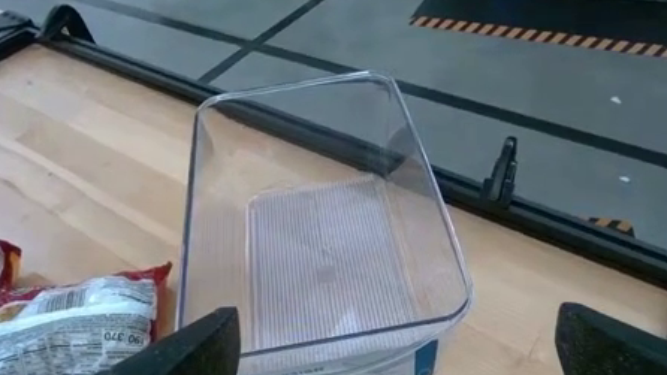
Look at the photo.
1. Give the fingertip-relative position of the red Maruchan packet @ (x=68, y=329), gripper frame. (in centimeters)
left: 20.3, down: 10.9, forward: 18.6
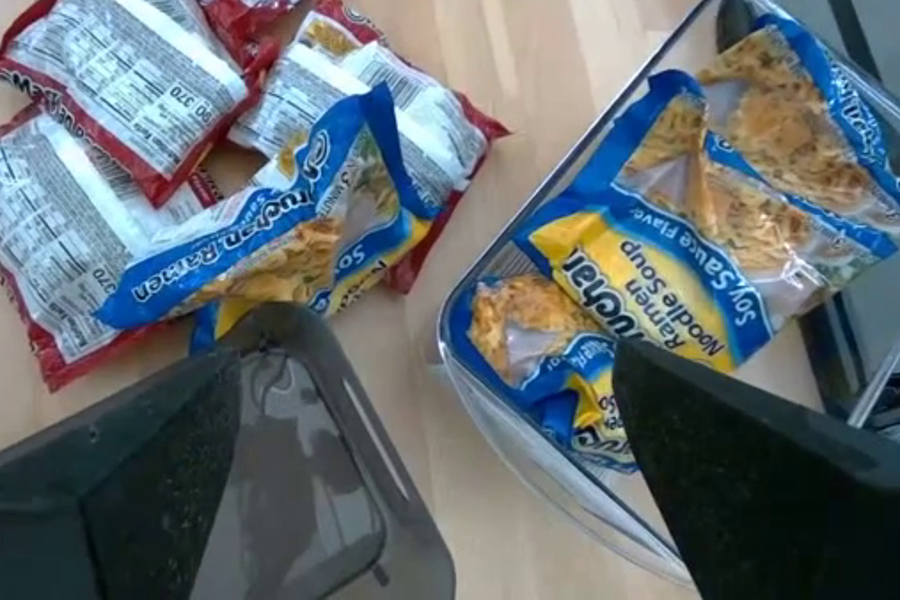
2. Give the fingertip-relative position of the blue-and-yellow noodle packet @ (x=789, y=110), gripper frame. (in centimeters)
right: 18.5, up: 3.6, forward: 18.3
